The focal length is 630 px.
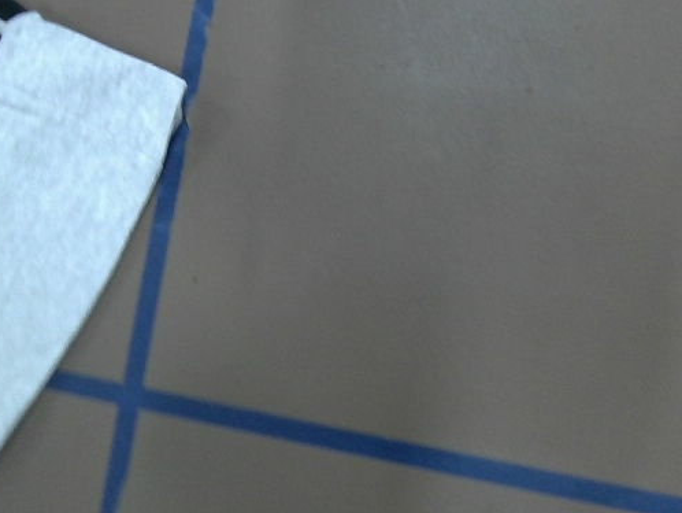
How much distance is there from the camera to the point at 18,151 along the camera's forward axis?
0.30 metres

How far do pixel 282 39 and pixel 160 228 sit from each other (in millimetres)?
107

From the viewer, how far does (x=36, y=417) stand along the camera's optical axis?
296 millimetres

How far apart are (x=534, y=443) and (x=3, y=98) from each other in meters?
0.30

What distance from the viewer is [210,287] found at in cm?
29.3

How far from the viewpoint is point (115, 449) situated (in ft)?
0.96

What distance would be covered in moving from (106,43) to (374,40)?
5.19 inches

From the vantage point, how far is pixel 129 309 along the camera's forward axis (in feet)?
0.97

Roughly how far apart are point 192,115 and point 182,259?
6.9 centimetres

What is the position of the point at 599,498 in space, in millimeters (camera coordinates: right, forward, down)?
(109, 279, 103)

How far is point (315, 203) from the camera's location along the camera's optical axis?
29.1 centimetres

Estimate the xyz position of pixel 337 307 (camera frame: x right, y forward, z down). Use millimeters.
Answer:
(-2, 289, 23)

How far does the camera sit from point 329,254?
29.0cm

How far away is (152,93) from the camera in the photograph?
0.962ft

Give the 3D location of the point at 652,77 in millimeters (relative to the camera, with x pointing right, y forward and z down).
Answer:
(138, 283, -79)

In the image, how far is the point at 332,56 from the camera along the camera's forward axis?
29.3 centimetres

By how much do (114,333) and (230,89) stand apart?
0.13m

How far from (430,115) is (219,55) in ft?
0.34
